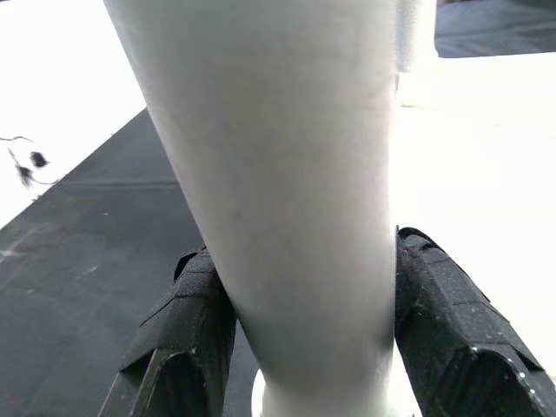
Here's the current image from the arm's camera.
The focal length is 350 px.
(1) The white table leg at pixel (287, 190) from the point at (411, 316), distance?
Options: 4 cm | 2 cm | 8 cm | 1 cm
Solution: 4 cm
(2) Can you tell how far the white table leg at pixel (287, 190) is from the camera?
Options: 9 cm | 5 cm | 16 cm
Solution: 5 cm
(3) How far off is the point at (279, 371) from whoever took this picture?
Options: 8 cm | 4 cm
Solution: 8 cm
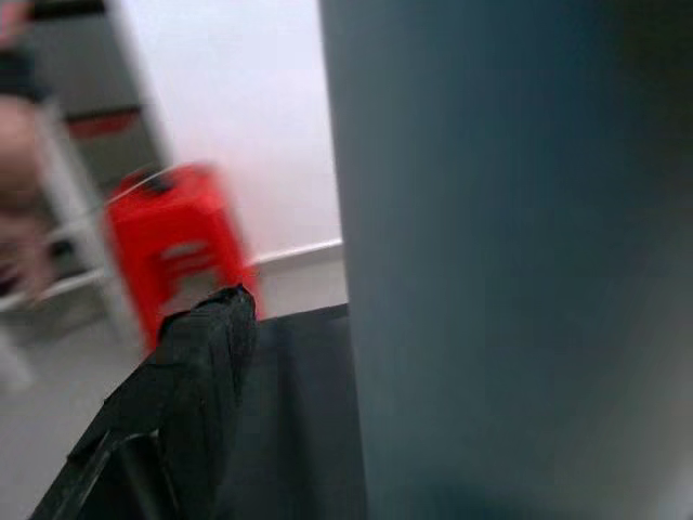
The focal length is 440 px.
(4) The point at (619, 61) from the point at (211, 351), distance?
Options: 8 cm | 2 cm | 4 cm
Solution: 8 cm
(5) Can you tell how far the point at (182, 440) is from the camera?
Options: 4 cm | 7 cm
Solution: 7 cm
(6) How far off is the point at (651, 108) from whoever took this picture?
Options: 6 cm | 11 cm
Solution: 6 cm
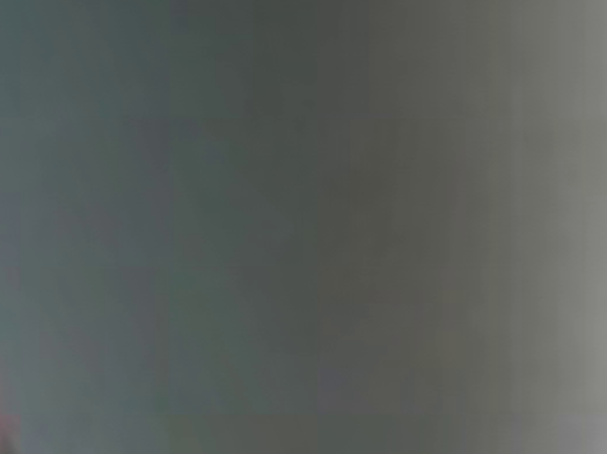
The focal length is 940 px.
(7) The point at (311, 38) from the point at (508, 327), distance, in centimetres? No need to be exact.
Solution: 2 cm
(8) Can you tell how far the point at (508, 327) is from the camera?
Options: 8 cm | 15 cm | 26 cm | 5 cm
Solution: 5 cm
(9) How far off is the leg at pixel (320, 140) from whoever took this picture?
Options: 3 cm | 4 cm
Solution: 4 cm
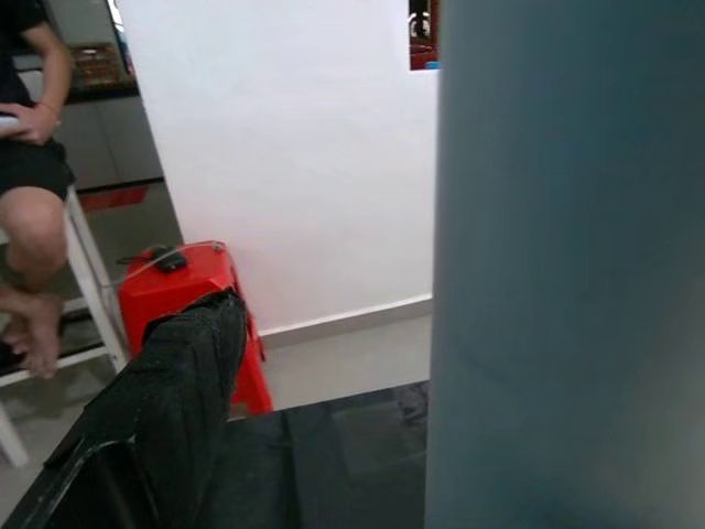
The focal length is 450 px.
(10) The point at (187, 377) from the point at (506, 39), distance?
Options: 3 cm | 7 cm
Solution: 7 cm
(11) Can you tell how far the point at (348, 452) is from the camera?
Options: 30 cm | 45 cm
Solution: 30 cm
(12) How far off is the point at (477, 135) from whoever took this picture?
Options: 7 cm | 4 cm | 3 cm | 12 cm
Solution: 7 cm
